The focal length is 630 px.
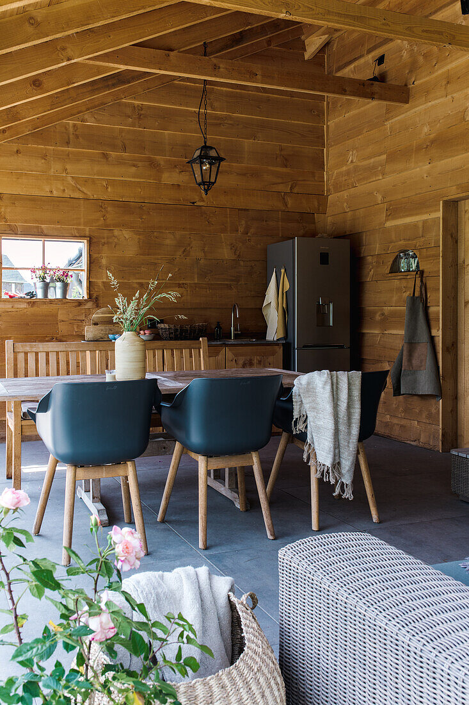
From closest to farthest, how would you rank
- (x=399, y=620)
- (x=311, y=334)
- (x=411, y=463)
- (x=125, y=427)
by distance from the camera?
(x=399, y=620), (x=125, y=427), (x=411, y=463), (x=311, y=334)

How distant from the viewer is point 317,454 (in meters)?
3.13

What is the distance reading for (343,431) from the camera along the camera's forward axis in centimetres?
313

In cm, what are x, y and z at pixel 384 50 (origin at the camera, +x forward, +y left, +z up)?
(555, -132, 266)

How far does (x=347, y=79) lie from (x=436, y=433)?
2884mm

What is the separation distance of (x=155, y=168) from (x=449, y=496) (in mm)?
3880

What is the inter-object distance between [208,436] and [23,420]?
1315 millimetres

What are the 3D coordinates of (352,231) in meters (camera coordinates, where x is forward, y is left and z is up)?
(6.08, -1.14, 1.17)

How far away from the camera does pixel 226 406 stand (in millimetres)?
2916

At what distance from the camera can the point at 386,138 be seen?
5520mm

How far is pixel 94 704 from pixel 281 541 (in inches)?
79.1

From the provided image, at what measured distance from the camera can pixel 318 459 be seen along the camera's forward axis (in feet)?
10.2

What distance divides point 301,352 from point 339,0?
299cm

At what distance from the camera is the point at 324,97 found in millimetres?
6383

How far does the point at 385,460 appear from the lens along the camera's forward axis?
4.72 m

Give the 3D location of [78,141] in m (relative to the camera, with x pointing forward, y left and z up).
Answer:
(5.59, 1.39, 1.87)

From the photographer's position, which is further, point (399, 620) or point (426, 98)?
point (426, 98)

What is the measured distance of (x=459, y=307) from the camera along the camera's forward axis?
4.89 metres

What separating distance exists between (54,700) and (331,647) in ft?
1.96

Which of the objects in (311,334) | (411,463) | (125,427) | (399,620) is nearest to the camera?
(399,620)

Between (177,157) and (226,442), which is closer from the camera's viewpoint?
(226,442)

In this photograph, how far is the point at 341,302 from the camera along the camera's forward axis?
5.79m

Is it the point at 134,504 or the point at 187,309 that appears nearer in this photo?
the point at 134,504
